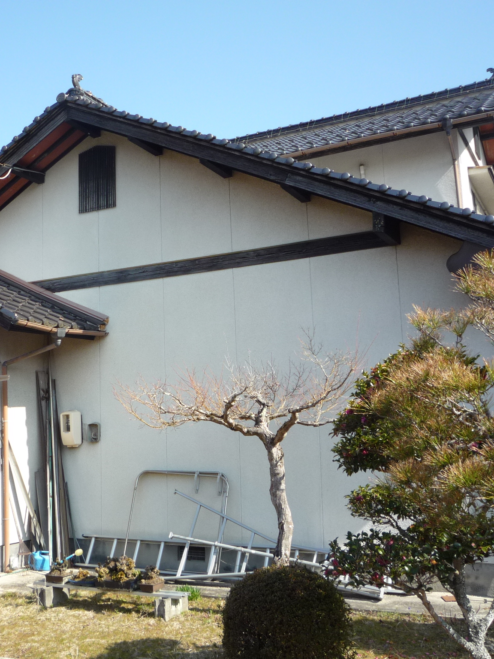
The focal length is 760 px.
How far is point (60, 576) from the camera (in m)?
7.617
